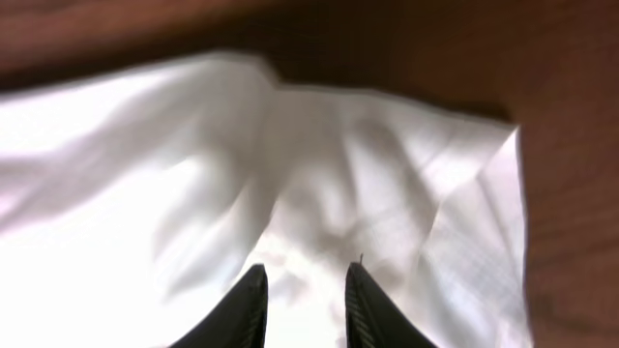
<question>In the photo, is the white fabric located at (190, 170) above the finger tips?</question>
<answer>Yes</answer>
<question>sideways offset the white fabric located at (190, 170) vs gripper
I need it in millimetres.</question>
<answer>62 mm to the left</answer>
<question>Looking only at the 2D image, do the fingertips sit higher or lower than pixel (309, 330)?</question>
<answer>Higher</answer>
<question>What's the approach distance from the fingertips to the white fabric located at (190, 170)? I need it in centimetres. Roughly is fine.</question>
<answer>Approx. 8 cm</answer>
